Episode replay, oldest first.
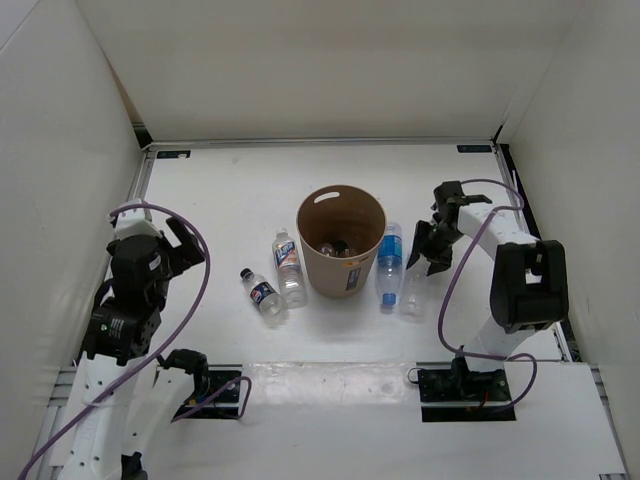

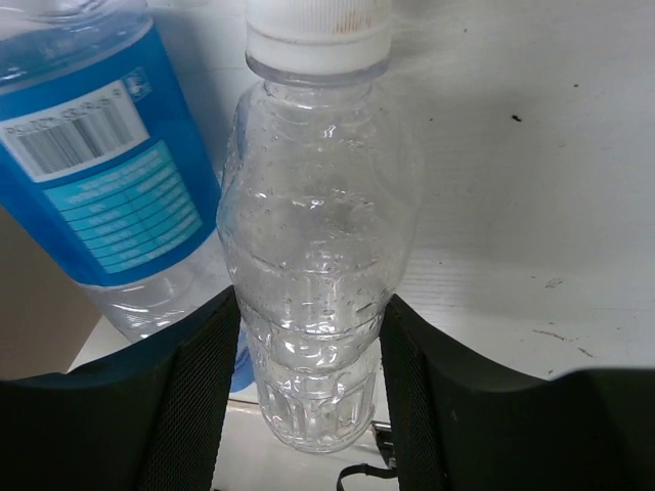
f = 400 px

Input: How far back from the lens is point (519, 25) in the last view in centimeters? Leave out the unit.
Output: 10.5
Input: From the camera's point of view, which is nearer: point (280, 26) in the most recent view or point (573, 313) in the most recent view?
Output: point (280, 26) in the most recent view
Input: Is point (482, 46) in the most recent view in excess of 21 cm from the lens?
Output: no
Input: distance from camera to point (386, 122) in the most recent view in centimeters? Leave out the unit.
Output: 12.5
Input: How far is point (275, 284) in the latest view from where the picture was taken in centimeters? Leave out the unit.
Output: 11.8
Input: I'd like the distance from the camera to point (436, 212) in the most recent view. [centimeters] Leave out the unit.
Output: 15.7
